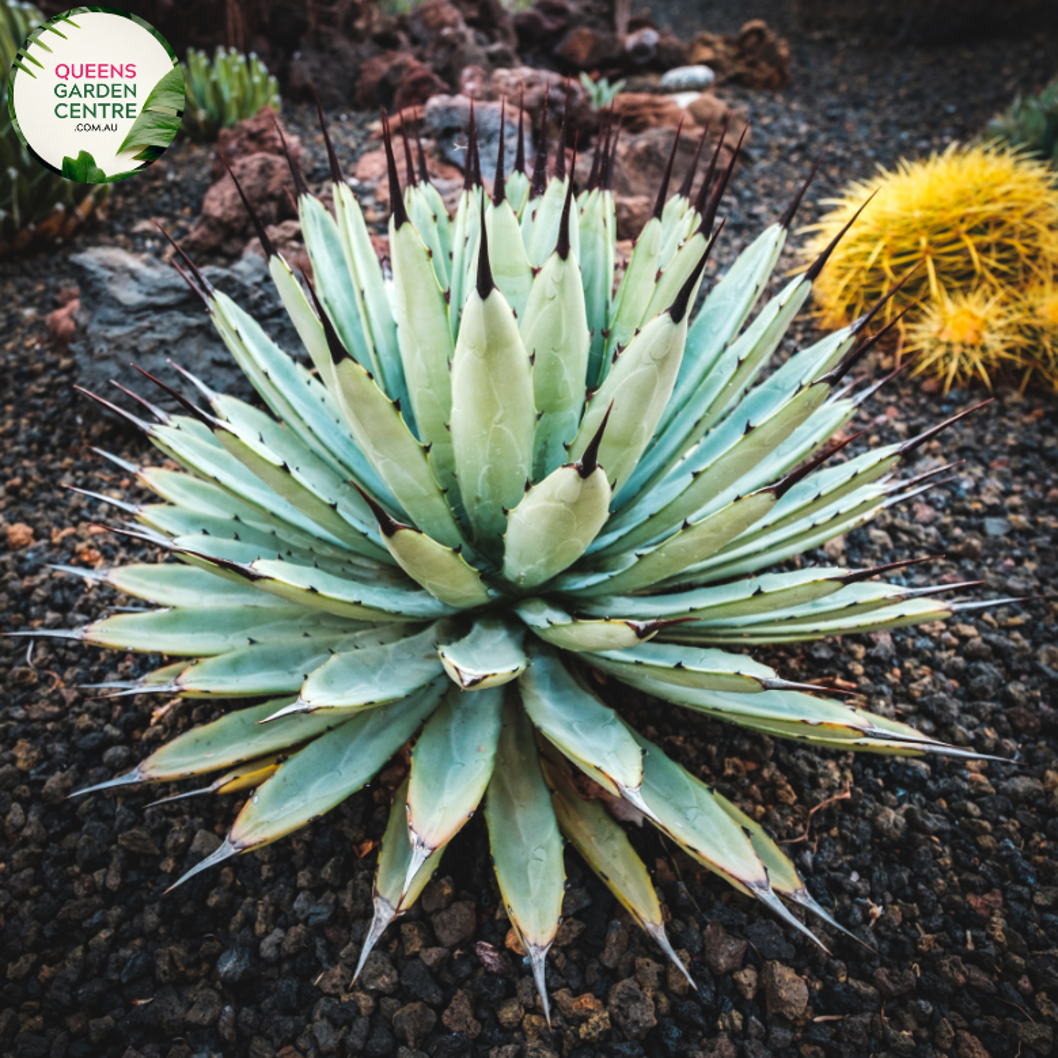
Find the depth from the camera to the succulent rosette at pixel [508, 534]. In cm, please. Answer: ~46.5cm
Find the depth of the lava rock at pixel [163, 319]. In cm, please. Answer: ~78.4cm
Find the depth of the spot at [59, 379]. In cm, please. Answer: ~82.7cm
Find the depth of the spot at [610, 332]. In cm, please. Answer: ~54.5cm
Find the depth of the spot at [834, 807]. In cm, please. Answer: ~56.3cm
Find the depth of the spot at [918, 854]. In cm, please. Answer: ~54.4cm
